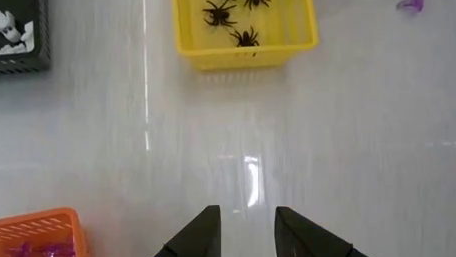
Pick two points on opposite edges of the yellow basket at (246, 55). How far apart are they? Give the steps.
Real size ≈ 11.3 cm
Opposite edges: (173, 26), (316, 26)
Apparent size = 316 - 173 = 143 px
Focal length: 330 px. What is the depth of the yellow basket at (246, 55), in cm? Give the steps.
Depth = focal length · real size / apparent size = 330 · 11.3 / 143 = 26.1 cm
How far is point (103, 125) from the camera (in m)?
0.291
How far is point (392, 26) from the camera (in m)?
0.327
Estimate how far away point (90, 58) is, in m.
0.300
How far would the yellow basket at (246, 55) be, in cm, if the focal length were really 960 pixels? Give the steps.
Depth = focal length · real size / apparent size = 960 · 11.3 / 143 = 75.9 cm
